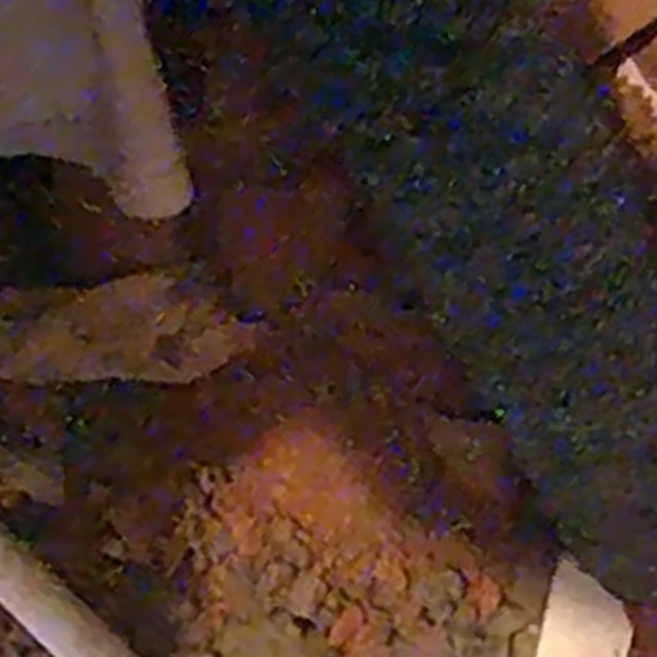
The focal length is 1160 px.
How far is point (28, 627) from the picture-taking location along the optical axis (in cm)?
55.9

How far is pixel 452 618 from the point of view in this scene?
56.3 cm

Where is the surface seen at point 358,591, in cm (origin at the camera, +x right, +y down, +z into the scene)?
(1.5, 12.8, 57.0)

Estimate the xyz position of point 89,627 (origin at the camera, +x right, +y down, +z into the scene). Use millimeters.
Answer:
(-112, 141, 558)

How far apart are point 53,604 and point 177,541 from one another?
64 millimetres

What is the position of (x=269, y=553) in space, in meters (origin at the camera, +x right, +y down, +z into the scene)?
(-0.029, 0.111, 0.578)

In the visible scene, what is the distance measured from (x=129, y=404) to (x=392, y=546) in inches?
5.99

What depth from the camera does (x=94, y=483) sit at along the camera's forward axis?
0.59 metres

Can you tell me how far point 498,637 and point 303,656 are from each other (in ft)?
0.31

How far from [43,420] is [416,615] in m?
0.21

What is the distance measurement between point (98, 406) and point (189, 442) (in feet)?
0.16

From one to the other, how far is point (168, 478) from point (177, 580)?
0.05 meters

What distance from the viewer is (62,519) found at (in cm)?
58.3

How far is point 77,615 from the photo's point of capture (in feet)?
1.84

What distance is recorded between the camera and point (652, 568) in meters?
0.56

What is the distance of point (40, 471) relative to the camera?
0.59 m

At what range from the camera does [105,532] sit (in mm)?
583

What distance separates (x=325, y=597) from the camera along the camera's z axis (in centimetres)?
57.1
